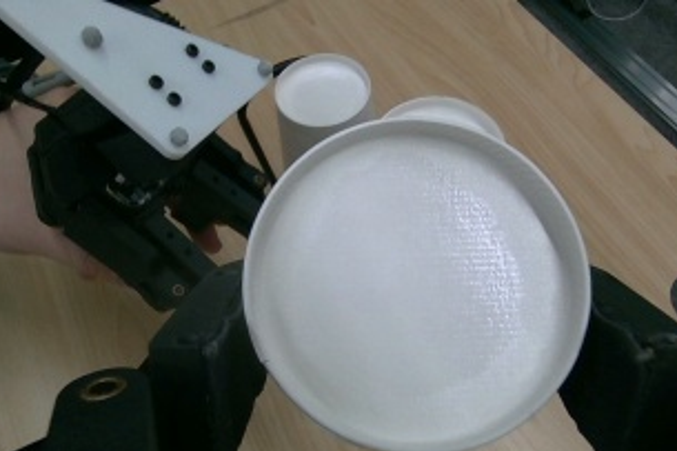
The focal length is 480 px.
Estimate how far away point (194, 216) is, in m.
0.239
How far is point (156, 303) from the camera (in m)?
0.202
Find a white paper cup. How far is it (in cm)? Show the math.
Location: (322, 83)
Edges: (278, 121), (365, 72)
Size in the image = √((365 - 278)² + (121 - 72)²) = 100 px
Actual size ≈ 5.8 cm
Distance from the camera = focal length × actual size / size in the image = 480 × 5.8 / 100 = 27.8 cm
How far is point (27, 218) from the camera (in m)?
0.231
